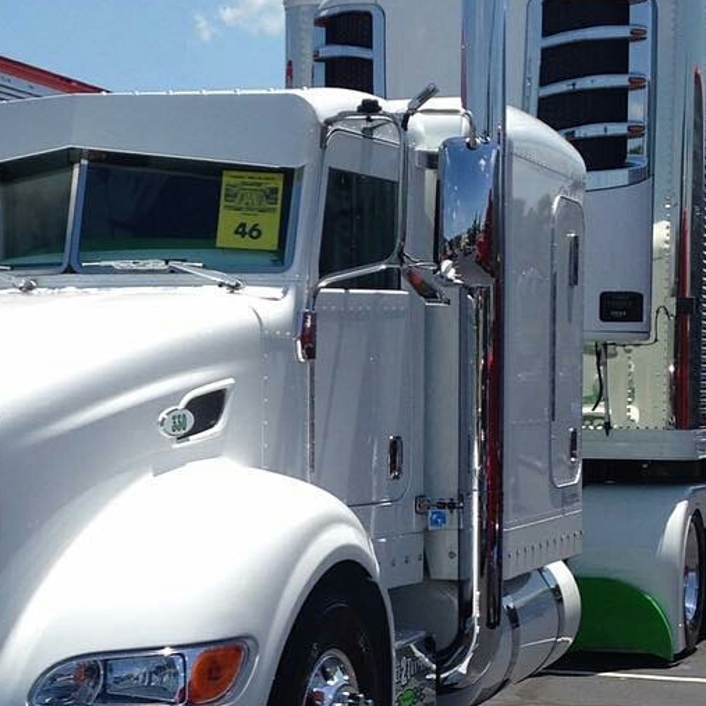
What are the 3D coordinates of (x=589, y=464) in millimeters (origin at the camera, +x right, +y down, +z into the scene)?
(1443, 683, 11442)

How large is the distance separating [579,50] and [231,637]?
6.33 metres

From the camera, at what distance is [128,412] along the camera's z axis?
18.2 ft

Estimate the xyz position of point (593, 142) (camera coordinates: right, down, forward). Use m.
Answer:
(1.38, -1.21, 10.78)

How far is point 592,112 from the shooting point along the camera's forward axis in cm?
1072

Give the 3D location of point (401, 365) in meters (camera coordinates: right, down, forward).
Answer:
(0.19, 0.05, 7.27)

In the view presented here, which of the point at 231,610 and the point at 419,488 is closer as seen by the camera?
the point at 231,610

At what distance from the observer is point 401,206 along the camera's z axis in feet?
22.6

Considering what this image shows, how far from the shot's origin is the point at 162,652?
4.93 m

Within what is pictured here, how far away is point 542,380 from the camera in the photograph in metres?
8.52

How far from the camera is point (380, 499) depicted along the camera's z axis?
7.07m

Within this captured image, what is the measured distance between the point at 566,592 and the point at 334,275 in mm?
2736

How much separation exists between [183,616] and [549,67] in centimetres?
632

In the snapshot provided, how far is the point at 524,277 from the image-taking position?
321 inches

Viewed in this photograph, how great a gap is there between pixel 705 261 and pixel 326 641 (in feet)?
19.9

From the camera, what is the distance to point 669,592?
435 inches

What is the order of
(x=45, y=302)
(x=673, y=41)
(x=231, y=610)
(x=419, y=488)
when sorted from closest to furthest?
(x=231, y=610), (x=45, y=302), (x=419, y=488), (x=673, y=41)

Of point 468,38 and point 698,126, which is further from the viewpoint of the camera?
point 698,126

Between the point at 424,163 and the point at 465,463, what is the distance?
1.21 metres

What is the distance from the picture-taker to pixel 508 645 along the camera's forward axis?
7.85m

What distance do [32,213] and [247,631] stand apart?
231 cm

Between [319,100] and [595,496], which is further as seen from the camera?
[595,496]

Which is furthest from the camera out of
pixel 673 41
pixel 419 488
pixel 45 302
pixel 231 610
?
pixel 673 41
